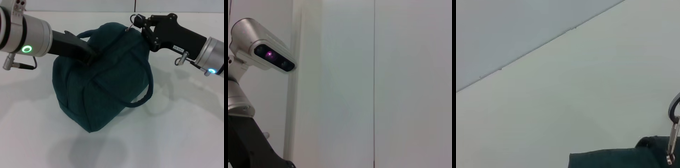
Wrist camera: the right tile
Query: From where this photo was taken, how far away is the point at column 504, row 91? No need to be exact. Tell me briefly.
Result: From the lens, the point at column 504, row 91 is about 51 cm away.
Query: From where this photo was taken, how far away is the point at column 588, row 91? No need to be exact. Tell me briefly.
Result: From the lens, the point at column 588, row 91 is about 52 cm away.
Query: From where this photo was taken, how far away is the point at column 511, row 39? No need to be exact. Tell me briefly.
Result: From the lens, the point at column 511, row 39 is about 52 cm away.
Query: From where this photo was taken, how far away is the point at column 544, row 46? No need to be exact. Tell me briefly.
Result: From the lens, the point at column 544, row 46 is about 58 cm away.
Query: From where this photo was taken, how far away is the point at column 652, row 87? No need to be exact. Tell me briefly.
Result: From the lens, the point at column 652, row 87 is about 53 cm away.
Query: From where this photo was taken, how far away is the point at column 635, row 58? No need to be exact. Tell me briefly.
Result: From the lens, the point at column 635, row 58 is about 58 cm away.
